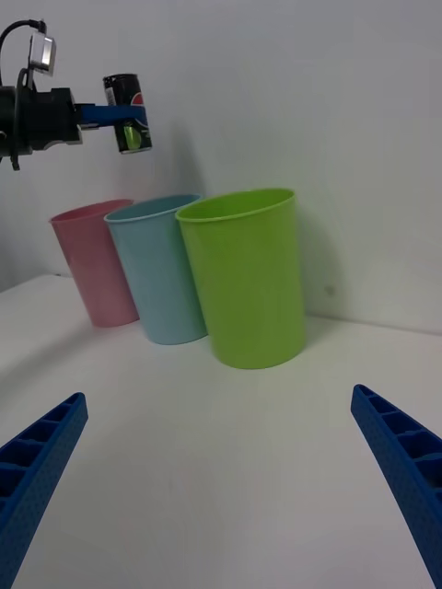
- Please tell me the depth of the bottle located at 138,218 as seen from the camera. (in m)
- This photo doesn't show any bottle.
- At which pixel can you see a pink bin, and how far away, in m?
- 92,261, 0.635 m
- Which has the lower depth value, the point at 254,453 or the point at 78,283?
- The point at 254,453 is in front.
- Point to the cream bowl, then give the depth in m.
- I can't answer that: there isn't a cream bowl in the photo.
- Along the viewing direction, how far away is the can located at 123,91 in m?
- Looks like 0.508 m.
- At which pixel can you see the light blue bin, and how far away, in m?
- 158,267, 0.539 m
